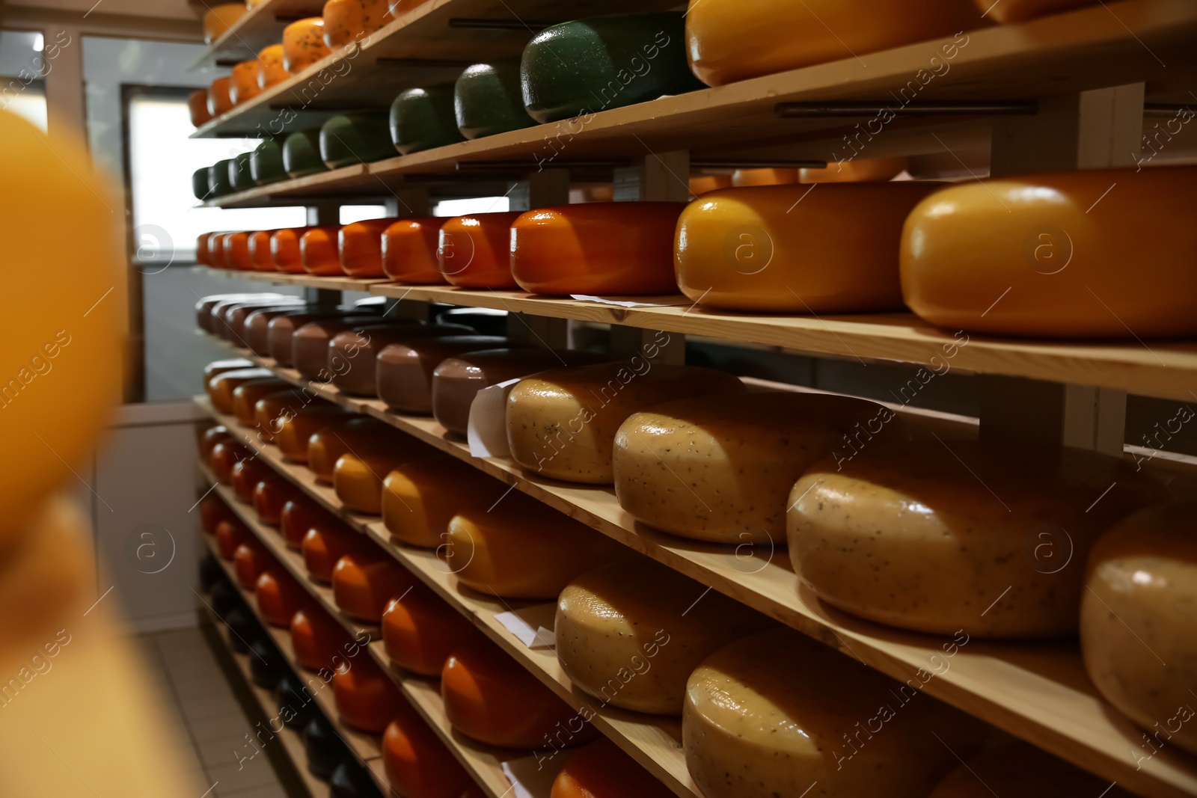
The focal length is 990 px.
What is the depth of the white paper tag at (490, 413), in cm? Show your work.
Edge pixels: (497, 383), (487, 457)
Actual size ~ 13.9 cm
Size in pixels = sqrt((497 - 487)**2 + (457 - 383)**2) = 75 px
Distance = focal length * actual size / size in pixels = 990 * 13.9 / 75 = 183.5 cm
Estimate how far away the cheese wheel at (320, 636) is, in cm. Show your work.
Edge pixels: (291, 622), (336, 665)
Actual size ~ 18.4 cm
Size in pixels = sqrt((336 - 291)**2 + (665 - 622)**2) = 62 px
Distance = focal length * actual size / size in pixels = 990 * 18.4 / 62 = 293.8 cm
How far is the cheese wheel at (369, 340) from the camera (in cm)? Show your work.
Edge pixels: (331, 339), (474, 333)
Actual size ~ 37.7 cm
Size in pixels = sqrt((474 - 331)**2 + (339 - 333)**2) = 143 px
Distance = focal length * actual size / size in pixels = 990 * 37.7 / 143 = 261.0 cm
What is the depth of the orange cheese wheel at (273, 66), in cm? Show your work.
Edge pixels: (265, 47), (276, 84)
Actual size ~ 12.4 cm
Size in pixels = sqrt((276 - 265)**2 + (84 - 47)**2) = 39 px
Distance = focal length * actual size / size in pixels = 990 * 12.4 / 39 = 314.8 cm
